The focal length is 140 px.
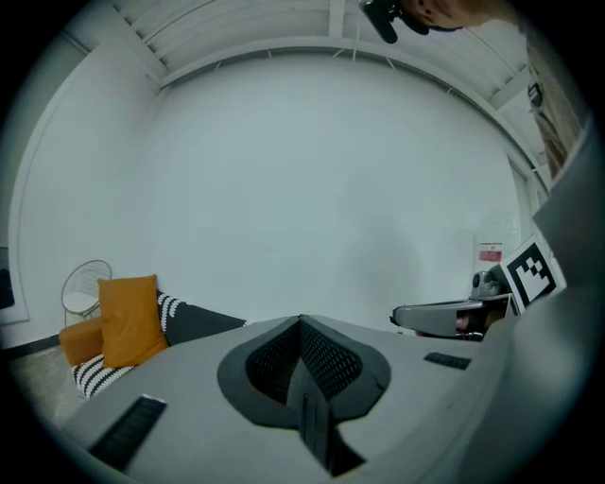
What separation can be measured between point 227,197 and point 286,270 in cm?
48.2

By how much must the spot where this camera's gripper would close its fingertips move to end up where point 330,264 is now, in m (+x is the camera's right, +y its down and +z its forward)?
(0.120, 0.046, 0.524)

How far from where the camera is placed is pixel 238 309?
25.26 inches

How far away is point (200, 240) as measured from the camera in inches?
26.07

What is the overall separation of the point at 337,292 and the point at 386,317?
296mm

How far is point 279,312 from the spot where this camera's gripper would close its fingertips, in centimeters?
60.4

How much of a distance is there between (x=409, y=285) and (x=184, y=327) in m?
1.222

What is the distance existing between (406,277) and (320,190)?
61.4 centimetres

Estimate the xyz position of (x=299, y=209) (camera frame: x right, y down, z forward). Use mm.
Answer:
(-13, -154, 653)

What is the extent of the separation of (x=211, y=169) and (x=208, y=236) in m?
0.386

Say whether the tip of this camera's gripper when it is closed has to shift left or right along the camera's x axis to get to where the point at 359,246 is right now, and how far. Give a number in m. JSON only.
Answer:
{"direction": "right", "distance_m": 0.259}

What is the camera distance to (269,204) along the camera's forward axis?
0.659 metres

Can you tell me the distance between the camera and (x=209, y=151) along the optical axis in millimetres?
687

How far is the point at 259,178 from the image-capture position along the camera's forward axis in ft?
2.190

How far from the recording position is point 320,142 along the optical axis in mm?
670

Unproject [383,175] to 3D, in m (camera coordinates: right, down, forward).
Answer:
(0.426, -0.352, 0.650)

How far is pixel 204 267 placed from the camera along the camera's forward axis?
2.150 ft

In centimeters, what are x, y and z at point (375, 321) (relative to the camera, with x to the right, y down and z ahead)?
(36.6, 39.7, 61.0)

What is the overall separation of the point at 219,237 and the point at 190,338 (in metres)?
0.585

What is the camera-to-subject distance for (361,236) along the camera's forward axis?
63.6 centimetres

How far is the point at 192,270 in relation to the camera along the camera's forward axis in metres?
0.657

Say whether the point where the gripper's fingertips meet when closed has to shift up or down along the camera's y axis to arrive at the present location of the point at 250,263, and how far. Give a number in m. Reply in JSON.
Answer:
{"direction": "down", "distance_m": 0.046}
